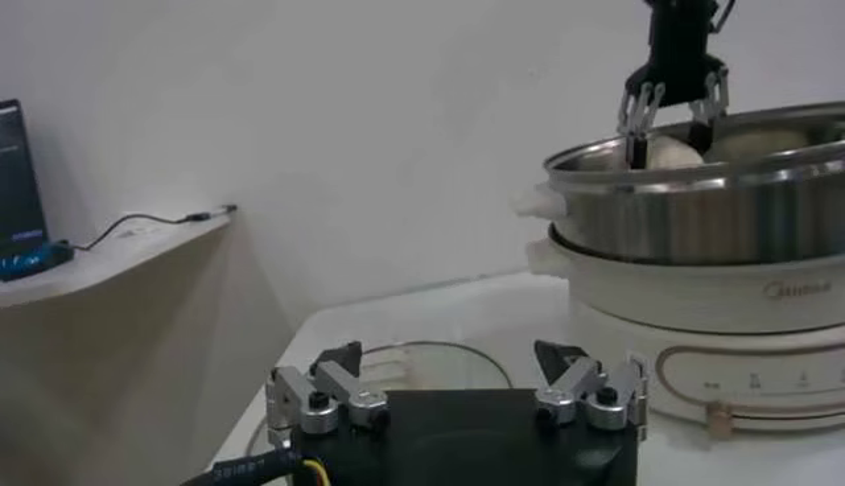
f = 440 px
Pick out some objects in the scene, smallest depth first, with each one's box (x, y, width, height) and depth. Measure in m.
stainless steel steamer pot: [545, 103, 300, 162]; 0.275 m
white electric cooker: [528, 238, 317, 199]; 0.304 m
white shelf: [0, 215, 230, 94]; 0.634 m
black laptop: [0, 100, 49, 159]; 0.730 m

